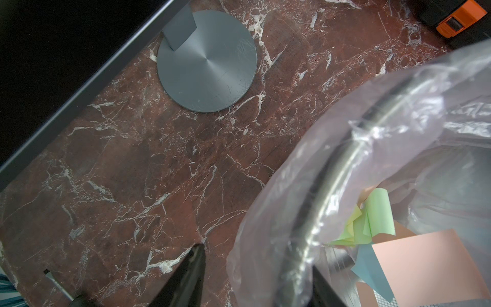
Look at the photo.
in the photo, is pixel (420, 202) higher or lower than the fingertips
In the photo, pixel (420, 202) appears higher than the fingertips.
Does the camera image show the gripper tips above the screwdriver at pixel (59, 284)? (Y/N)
Y.
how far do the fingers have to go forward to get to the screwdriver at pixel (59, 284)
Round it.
I'd say 4in.
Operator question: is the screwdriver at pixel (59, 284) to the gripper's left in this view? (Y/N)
Y
